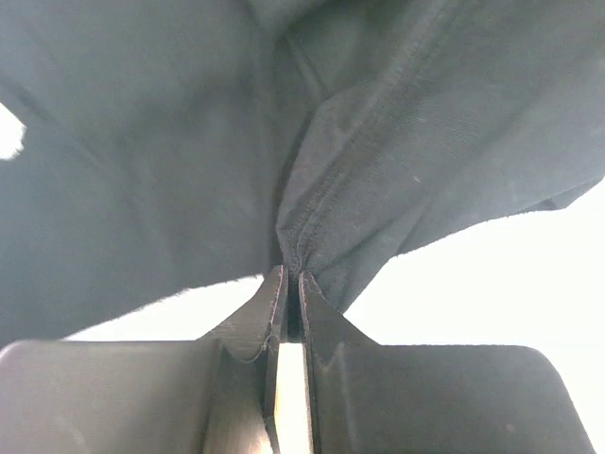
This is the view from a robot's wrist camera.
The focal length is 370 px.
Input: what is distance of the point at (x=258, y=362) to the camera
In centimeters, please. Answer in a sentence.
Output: Relative to the camera, the point at (x=258, y=362) sits at a depth of 6.8 cm.
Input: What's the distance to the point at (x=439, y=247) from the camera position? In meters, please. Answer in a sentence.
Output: The estimated depth of the point at (x=439, y=247) from the camera is 0.174 m.
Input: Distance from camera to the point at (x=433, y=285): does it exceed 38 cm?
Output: no
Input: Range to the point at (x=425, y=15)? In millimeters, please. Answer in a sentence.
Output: In camera coordinates, the point at (x=425, y=15) has a depth of 138 mm.
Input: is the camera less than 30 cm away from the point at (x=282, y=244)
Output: yes
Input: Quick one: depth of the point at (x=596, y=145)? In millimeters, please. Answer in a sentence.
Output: From the lens, the point at (x=596, y=145) is about 148 mm away.
